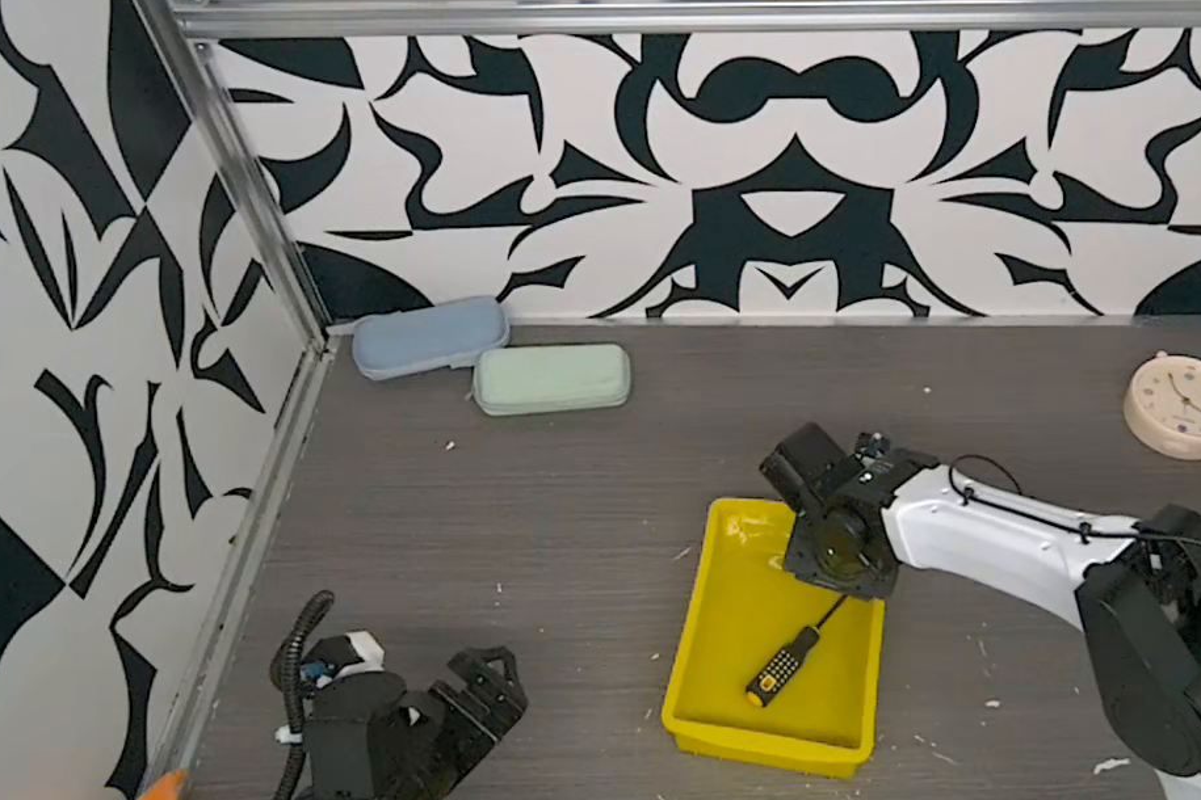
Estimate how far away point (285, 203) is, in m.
1.15
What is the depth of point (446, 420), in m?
1.16
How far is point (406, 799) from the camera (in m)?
0.66
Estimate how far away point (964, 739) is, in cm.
90.5
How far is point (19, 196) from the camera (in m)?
0.77
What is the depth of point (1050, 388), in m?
1.18
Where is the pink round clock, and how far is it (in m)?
(1179, 407), 1.121 m
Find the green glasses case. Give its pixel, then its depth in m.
(525, 378), 1.143 m
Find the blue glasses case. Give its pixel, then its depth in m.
(408, 340), 1.190 m
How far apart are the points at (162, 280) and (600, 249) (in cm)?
46.1
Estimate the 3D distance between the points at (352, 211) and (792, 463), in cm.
66.5
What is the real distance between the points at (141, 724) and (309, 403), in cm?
41.6
